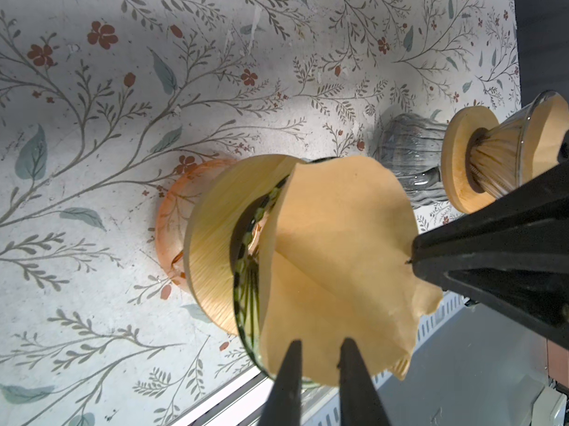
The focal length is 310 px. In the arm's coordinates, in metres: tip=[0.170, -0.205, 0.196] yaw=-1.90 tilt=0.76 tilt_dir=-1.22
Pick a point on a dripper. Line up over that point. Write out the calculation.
Dripper: pixel (213, 248)
Going straight down, the gripper lands at: (219, 283)
Offset right in the picture ≈ -0.003 m
Offset up in the picture ≈ 0.017 m
Picture right, in the arm's axes = (cos(yaw), sin(yaw)) = (cos(-1.90), sin(-1.90)) = (-0.323, -0.946)
Picture up, in the arm's axes = (-sin(yaw), cos(yaw)) = (0.946, -0.323)
Move = offset right × picture right + offset up × picture up = -0.003 × (-0.323, -0.946) + 0.017 × (0.946, -0.323) = (0.017, -0.003) m
New position = tip + move = (0.170, -0.205) + (0.017, -0.003) = (0.187, -0.208) m
Length of the move = √(0.017² + (-0.003)²) = 0.017 m
Lined up already (within 0.02 m)? 0.017 < 0.02, so yes
